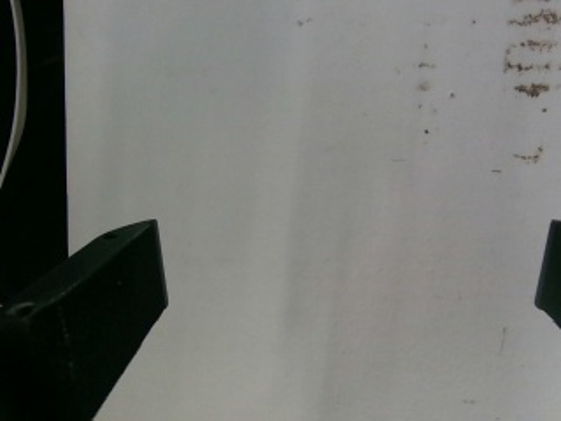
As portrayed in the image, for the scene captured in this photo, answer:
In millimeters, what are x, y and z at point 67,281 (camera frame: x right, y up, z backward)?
(-36, -12, -68)

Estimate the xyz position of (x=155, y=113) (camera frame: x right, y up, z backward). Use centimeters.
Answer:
(-6.4, 5.0, -20.2)

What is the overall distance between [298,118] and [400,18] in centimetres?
7.0

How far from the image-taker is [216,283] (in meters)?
0.208

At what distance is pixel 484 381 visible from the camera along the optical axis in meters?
0.197

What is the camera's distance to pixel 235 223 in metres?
0.203

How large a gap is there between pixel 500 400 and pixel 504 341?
0.034 metres

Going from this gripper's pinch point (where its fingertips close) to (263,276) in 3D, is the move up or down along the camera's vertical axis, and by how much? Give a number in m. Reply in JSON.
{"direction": "down", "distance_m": 0.029}

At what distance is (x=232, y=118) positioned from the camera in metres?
0.197

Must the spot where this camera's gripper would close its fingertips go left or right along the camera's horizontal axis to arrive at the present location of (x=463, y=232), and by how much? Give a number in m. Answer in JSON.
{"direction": "right", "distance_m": 0.076}

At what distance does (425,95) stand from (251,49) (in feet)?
0.295

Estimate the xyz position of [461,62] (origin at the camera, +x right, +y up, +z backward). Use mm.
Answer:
(90, 74, -181)

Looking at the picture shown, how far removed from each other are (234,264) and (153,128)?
0.268ft

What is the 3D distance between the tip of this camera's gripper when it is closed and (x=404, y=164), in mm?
95

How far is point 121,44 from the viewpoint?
200 mm

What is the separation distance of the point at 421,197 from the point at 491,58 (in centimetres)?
7.6

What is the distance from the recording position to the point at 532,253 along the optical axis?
187mm

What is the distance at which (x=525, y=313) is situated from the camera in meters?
0.191

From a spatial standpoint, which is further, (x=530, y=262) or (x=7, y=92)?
(x=7, y=92)

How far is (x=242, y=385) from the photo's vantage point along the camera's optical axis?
21.3 cm

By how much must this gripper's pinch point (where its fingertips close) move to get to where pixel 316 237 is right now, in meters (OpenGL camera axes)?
(0.000, -0.008, -0.088)

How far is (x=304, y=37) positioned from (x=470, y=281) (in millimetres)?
152

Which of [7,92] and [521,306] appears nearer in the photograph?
[521,306]

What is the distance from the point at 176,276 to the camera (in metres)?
0.210
